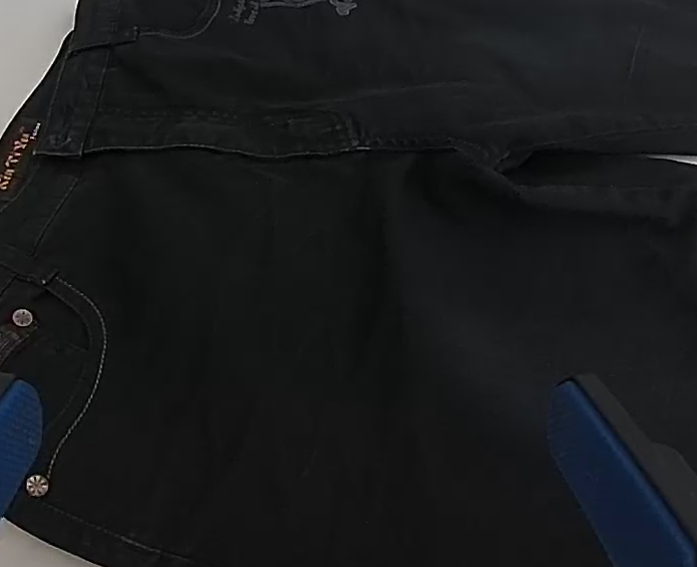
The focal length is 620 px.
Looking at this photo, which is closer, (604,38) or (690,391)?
(690,391)

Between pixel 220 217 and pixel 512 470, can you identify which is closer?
pixel 512 470

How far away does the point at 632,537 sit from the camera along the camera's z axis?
81 millimetres

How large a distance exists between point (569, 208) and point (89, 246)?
0.247 metres

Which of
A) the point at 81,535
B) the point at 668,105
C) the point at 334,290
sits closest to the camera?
the point at 81,535

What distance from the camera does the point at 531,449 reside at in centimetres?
24.7

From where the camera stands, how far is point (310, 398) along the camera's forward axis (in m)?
0.259

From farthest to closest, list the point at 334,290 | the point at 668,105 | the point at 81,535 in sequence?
the point at 668,105
the point at 334,290
the point at 81,535

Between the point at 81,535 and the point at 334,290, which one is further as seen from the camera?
the point at 334,290

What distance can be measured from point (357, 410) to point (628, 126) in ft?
0.782

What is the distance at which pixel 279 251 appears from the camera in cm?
29.9

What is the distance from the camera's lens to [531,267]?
29.1 centimetres

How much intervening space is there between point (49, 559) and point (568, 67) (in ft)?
1.326

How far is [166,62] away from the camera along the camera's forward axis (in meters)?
0.374

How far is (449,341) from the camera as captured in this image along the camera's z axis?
0.273m

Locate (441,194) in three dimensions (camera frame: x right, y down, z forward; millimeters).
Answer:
(49, -46, 316)

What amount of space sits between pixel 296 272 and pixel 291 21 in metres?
0.207

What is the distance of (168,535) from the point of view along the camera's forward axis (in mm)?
220

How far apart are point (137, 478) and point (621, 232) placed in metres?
0.257

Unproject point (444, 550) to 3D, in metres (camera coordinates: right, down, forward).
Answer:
(0.039, 0.105, 0.224)

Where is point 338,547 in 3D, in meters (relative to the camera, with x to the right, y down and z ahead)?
(-0.002, 0.103, 0.225)

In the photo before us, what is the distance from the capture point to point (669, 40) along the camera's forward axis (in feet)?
1.309

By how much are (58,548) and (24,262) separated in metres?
0.145
